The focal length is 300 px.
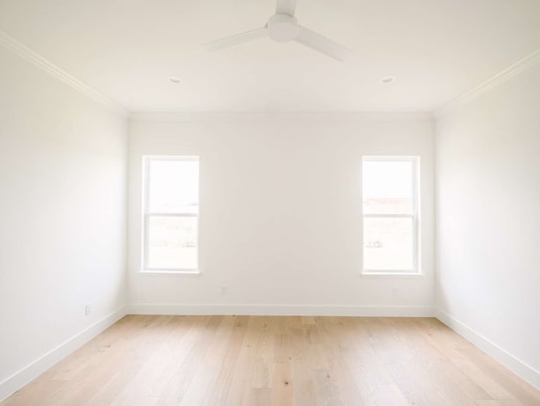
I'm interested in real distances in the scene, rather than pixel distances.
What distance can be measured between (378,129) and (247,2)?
9.19ft

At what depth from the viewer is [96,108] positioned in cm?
355

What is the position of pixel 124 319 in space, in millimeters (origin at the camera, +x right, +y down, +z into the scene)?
(-1912, 1529, 4015)

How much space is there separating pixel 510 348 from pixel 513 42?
105 inches

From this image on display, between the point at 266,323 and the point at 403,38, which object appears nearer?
the point at 403,38

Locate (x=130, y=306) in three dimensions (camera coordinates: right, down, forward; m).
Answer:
(-1.91, 1.43, 4.20)

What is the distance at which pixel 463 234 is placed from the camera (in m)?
3.48

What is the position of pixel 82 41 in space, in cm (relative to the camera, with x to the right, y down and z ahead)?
(-147, -126, 240)

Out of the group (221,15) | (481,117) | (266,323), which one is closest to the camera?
(221,15)

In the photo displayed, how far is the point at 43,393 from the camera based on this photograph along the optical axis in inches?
94.7

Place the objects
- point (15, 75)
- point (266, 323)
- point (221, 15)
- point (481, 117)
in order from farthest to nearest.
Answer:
point (266, 323) > point (481, 117) > point (15, 75) > point (221, 15)

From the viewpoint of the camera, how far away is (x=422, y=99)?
11.8 ft

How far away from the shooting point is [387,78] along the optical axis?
9.90 feet

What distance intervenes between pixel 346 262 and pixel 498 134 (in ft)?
7.40

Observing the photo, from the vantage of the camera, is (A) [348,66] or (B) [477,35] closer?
(B) [477,35]

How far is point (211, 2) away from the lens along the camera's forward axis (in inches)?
75.6

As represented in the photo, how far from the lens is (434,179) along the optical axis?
4127 millimetres

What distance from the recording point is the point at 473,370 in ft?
8.91

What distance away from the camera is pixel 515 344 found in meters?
2.72

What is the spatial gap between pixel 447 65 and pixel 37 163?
3.76 meters

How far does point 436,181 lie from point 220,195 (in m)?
2.97

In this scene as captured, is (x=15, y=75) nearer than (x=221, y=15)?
No

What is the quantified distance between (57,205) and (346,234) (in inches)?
132
